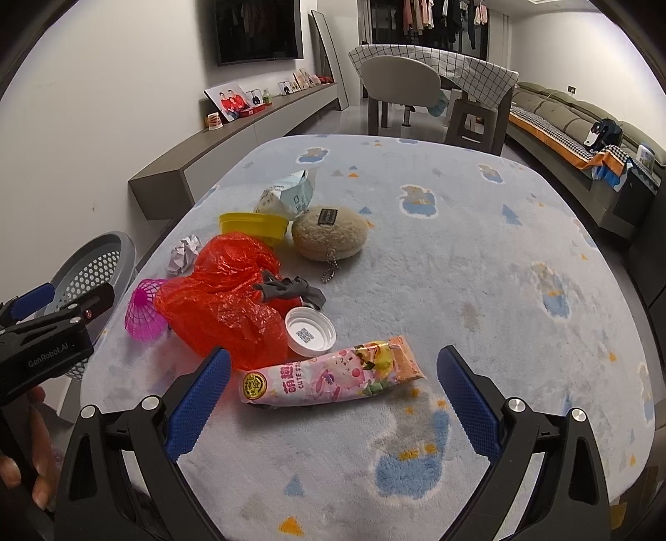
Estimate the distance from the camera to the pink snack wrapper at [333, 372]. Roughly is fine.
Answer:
6 inches
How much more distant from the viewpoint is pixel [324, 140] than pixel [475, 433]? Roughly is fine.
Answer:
18 inches
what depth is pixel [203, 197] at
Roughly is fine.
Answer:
15 inches
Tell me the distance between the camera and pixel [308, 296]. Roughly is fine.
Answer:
8 inches
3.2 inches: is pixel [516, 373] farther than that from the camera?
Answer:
Yes
